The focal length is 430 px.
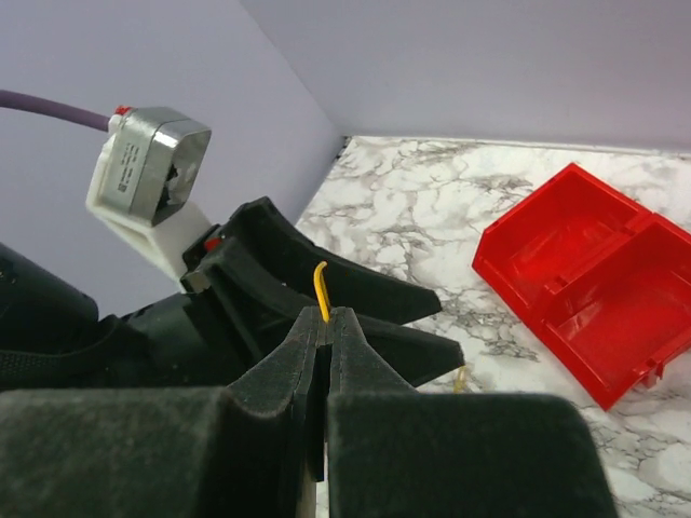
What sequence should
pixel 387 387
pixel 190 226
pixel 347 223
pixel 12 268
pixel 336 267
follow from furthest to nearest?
pixel 347 223
pixel 336 267
pixel 190 226
pixel 12 268
pixel 387 387

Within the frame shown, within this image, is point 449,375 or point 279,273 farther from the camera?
point 449,375

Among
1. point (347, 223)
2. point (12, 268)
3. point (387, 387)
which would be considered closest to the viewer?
point (387, 387)

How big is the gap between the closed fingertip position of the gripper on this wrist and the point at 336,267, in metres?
0.094

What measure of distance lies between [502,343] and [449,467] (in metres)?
0.564

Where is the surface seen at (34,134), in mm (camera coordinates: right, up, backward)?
(-449, 181, -598)

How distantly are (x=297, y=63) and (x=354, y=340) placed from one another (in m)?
0.855

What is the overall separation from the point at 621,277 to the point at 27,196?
2.654ft

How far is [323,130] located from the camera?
96.2cm

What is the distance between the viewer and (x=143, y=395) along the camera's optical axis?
3.4cm

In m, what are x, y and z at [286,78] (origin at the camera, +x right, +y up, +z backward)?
(-0.126, 0.375, -0.864)

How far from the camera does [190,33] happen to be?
0.715m

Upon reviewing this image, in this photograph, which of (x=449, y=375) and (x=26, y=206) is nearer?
(x=449, y=375)

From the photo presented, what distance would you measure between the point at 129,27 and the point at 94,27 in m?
0.050

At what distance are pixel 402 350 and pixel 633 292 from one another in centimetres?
43.5

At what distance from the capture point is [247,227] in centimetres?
23.3

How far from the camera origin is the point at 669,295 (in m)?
0.475

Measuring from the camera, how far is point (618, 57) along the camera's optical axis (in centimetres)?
50.0

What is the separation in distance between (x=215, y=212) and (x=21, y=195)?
30.5 cm

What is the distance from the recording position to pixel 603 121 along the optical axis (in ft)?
1.935

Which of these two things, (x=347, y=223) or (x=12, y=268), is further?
(x=347, y=223)

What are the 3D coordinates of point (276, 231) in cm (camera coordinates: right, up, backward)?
(-4.0, 1.7, -23.6)

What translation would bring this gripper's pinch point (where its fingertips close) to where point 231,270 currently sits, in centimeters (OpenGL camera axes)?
(-4.1, 1.6, -2.1)

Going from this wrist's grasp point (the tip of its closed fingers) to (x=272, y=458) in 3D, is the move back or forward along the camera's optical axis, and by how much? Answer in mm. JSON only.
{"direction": "back", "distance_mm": 98}

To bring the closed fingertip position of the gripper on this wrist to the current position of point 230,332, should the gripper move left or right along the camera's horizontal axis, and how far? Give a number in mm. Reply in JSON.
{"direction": "left", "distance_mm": 47}

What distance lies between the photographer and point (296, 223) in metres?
0.960

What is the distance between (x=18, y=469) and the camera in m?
0.030
